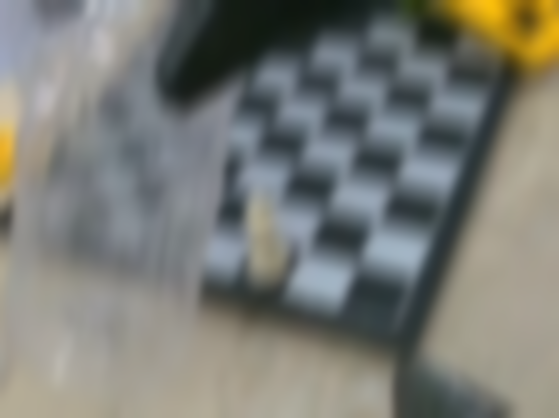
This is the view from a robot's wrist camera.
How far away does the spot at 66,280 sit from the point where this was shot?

21.0 cm

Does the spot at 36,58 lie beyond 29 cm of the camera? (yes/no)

no

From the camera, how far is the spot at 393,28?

64.9 cm

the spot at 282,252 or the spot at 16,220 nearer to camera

the spot at 16,220

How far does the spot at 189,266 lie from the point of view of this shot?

22.3 cm

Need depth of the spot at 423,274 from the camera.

47.8 cm

